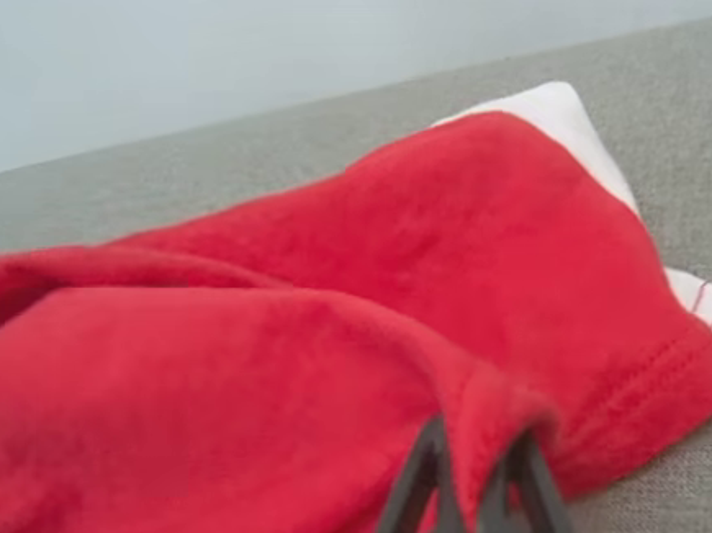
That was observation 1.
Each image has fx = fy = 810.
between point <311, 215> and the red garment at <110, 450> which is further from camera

point <311, 215>

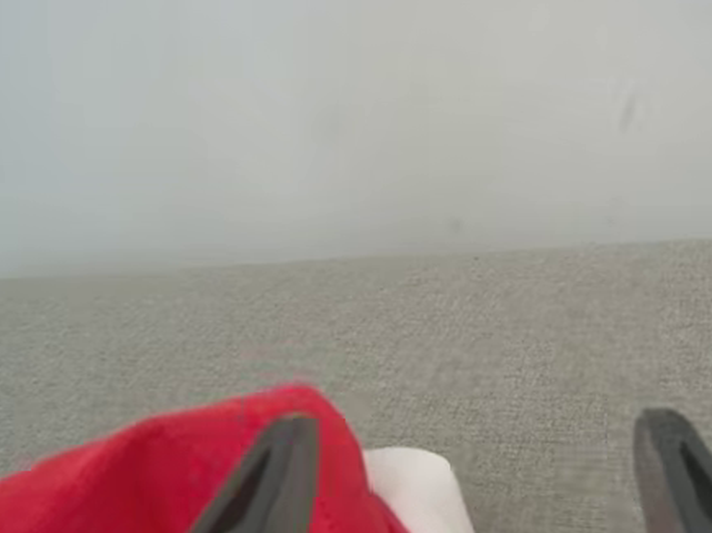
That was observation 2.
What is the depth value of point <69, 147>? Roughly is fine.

60 cm

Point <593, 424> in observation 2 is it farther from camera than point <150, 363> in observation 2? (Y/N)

N

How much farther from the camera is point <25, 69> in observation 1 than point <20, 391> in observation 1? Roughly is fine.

58 cm

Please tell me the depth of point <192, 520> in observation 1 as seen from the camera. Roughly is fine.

15 cm

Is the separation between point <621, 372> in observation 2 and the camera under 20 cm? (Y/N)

N

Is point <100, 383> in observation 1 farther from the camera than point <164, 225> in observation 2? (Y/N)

N

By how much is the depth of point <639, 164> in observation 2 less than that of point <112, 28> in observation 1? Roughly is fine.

22 cm

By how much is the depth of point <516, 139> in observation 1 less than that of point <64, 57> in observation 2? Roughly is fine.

37 cm

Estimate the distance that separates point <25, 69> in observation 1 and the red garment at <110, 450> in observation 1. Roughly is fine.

64 cm

